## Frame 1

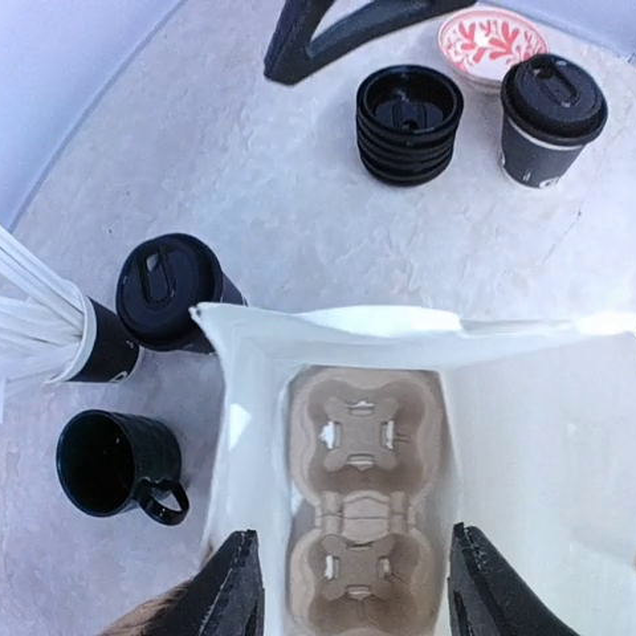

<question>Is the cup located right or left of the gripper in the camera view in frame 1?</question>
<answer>left</answer>
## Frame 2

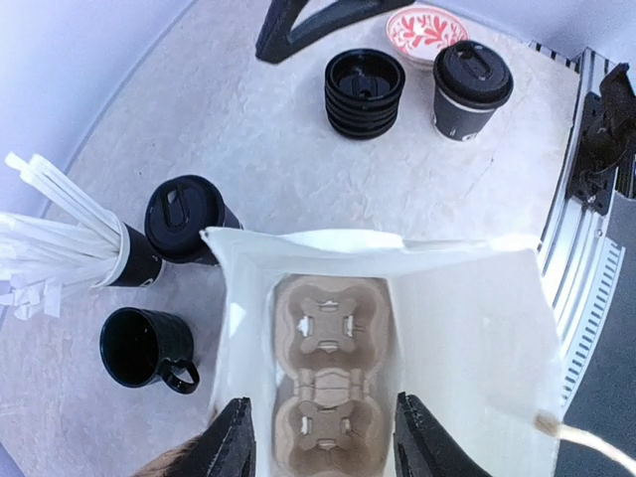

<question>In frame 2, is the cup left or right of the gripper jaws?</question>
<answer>left</answer>
